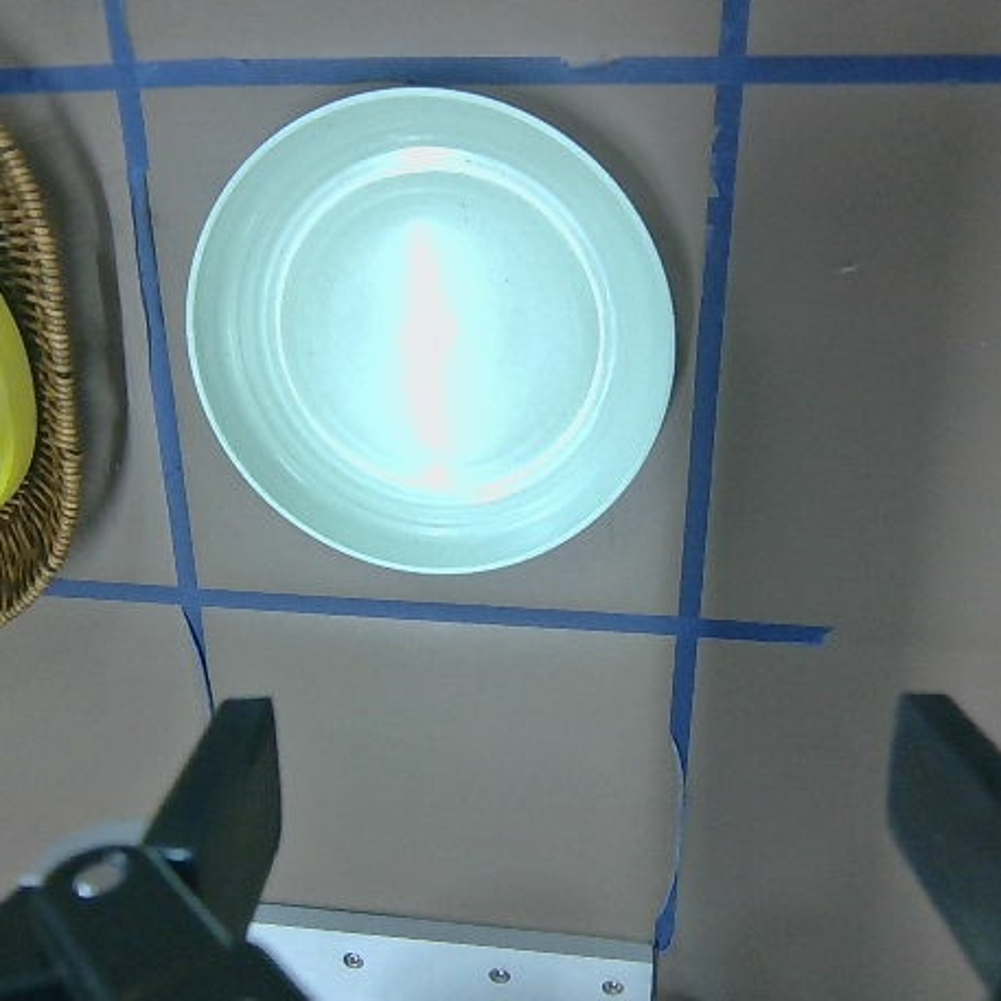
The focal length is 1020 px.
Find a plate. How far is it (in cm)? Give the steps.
Position in the image: (434, 323)
Endpoints: (187, 330), (673, 330)
Span in pixels = 673 - 187 = 486 px
Real span ≈ 19.7 cm
Distance from the camera = focal length * real span / span in pixels = 1020 * 19.7 / 486 = 41.3 cm
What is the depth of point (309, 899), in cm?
55.5
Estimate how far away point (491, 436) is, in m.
0.435
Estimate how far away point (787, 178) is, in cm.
39.0
